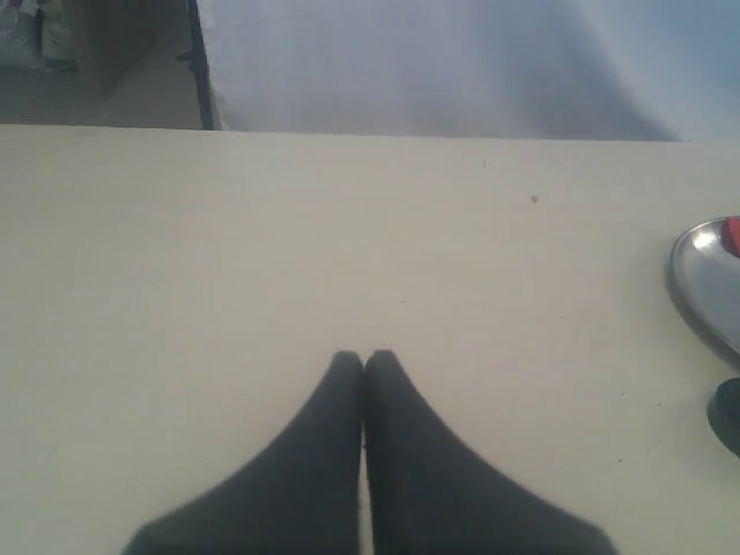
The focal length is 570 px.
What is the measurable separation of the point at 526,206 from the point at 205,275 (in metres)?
0.314

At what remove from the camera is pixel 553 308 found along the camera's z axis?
0.429 metres

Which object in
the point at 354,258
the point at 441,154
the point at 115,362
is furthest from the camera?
the point at 441,154

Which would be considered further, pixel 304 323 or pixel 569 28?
pixel 569 28

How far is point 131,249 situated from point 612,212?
1.458 feet

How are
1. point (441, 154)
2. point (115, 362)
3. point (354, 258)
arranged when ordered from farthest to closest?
1. point (441, 154)
2. point (354, 258)
3. point (115, 362)

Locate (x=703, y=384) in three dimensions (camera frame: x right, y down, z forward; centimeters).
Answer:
(21.7, 8.6, 37.3)

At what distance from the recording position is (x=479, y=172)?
0.620m

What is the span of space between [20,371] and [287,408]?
0.533 feet

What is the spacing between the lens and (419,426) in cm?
8.5

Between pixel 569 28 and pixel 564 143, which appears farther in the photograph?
pixel 569 28

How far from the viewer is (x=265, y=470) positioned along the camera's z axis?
7.1 cm

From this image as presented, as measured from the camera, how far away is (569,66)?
0.993 metres

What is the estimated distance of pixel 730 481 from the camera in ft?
1.023

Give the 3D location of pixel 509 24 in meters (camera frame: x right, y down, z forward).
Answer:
(0.234, -0.376, 0.949)

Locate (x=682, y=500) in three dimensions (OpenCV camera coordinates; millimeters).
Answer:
(165, 130, 301)

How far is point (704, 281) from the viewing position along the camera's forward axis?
460 mm

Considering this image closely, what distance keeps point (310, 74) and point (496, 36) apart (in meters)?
0.319

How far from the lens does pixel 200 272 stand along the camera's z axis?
0.437 m

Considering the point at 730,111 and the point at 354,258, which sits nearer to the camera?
the point at 354,258

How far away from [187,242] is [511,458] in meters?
0.301

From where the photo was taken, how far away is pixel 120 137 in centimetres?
63.5

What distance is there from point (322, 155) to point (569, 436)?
40.4cm
